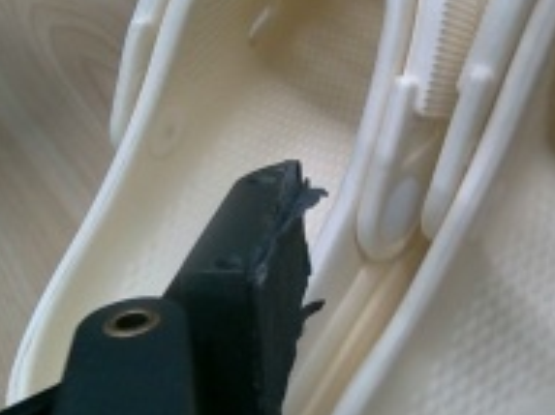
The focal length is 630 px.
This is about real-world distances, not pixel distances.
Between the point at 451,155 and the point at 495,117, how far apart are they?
0.012 meters

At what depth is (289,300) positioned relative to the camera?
3.49 inches

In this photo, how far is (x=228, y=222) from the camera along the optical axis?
8.7 centimetres

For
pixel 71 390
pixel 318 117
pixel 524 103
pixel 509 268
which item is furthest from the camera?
pixel 318 117

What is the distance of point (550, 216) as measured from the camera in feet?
0.579

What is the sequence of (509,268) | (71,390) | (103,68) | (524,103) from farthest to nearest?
(103,68) → (509,268) → (524,103) → (71,390)

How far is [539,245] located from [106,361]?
0.141m

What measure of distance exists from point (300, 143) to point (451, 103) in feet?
0.314

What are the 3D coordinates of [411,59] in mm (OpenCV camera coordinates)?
(27, -30, 125)

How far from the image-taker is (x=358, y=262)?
0.144m

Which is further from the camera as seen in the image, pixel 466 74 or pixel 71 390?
pixel 466 74

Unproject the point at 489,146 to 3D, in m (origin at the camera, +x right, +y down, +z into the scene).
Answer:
(0.042, -0.012, 0.121)

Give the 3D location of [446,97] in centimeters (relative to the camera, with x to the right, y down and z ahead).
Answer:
(3.5, -2.3, 12.8)

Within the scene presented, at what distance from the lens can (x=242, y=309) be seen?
74 millimetres

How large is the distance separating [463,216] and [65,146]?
0.675 ft

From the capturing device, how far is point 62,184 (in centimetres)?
27.5

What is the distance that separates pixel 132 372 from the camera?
6.6 cm

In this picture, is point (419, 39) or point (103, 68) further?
point (103, 68)

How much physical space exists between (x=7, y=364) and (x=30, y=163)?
3.47 inches

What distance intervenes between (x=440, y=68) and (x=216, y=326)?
0.076 m

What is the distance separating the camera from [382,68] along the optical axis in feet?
0.421

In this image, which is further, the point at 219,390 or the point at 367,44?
the point at 367,44

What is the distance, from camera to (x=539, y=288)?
169 mm
